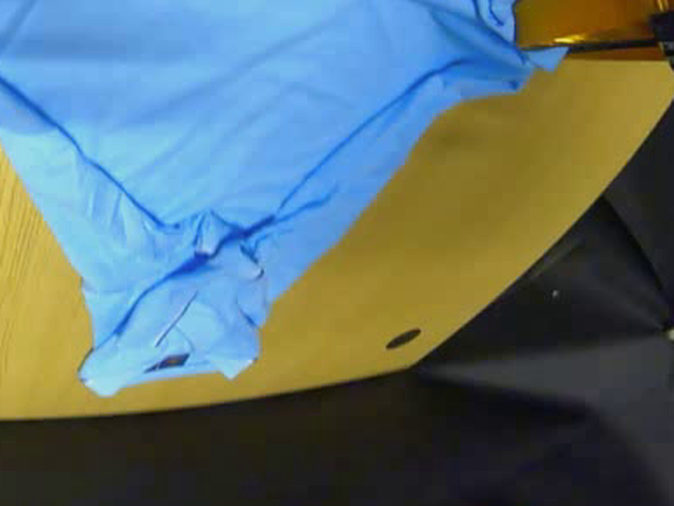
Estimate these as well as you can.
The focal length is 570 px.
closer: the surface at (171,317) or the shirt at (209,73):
The shirt at (209,73).
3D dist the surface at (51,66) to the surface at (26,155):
5.6 cm.
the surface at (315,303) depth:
54.3 cm.
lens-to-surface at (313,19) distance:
24.4 cm.
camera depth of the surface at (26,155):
22.8 cm.
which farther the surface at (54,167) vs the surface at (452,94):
The surface at (452,94).
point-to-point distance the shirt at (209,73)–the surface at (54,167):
9.3 cm.
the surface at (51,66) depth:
19.7 cm.
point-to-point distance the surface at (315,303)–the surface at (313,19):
34.6 cm.
